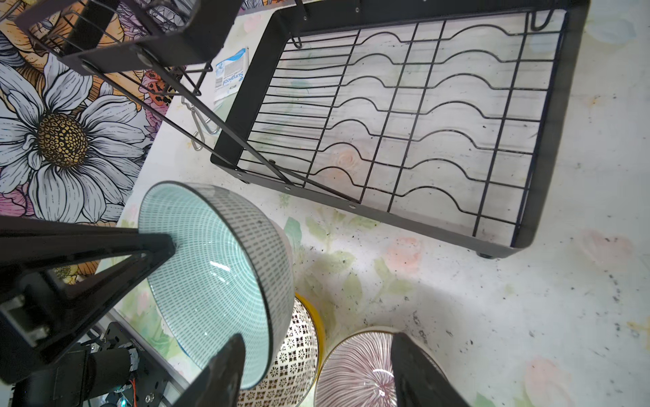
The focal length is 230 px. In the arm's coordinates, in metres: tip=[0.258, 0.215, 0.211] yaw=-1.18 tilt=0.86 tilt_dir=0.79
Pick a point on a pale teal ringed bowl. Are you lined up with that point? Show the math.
Pale teal ringed bowl: at (222, 287)
Going straight down, the gripper lands at: (386, 310)
Gap right in the image ≈ -0.095 m
Gap up in the image ≈ 0.024 m
Image right, in the arm's axes = (cos(yaw), sin(yaw)) = (cos(-1.18), sin(-1.18)) = (0.381, -0.925)
Image up, in the arm's axes = (-sin(yaw), cos(yaw)) = (0.925, 0.381)
Move = gap right * image right + gap up * image up = -0.095 * (0.381, -0.925) + 0.024 * (0.925, 0.381) = (-0.014, 0.097) m
Goal = tip + move = (0.258, 0.215) + (-0.014, 0.097) = (0.244, 0.312) m
Length of the move = sqrt((-0.014)^2 + 0.097^2) = 0.098 m
Lined up (within 0.02 m)? 0.098 >= 0.02, so no
